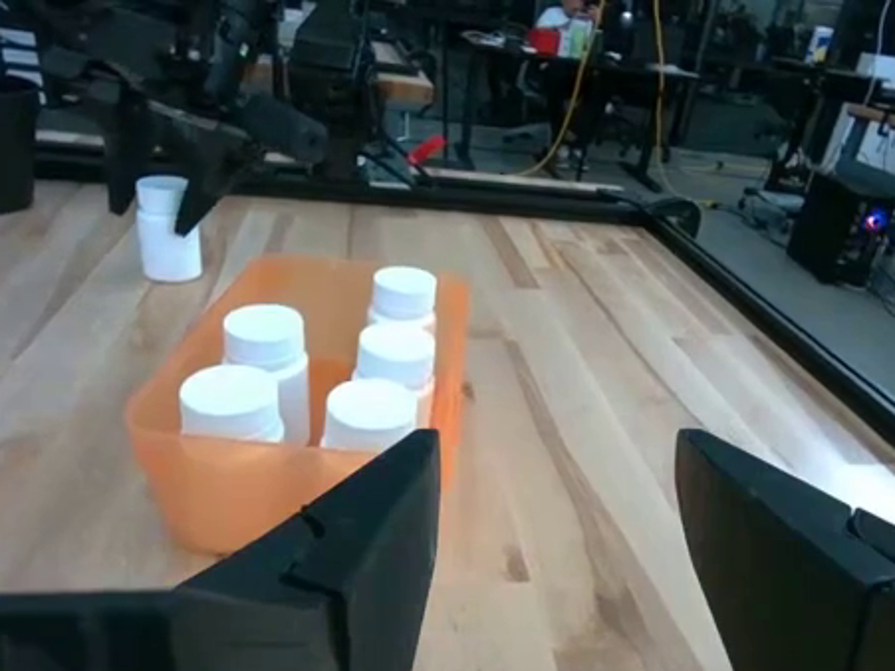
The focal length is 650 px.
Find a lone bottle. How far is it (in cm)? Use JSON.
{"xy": [167, 227], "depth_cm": 45.5}
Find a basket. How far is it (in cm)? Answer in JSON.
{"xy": [258, 487], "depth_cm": 24.0}
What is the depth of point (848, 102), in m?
3.429
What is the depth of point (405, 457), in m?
0.091
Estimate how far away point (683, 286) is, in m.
0.630
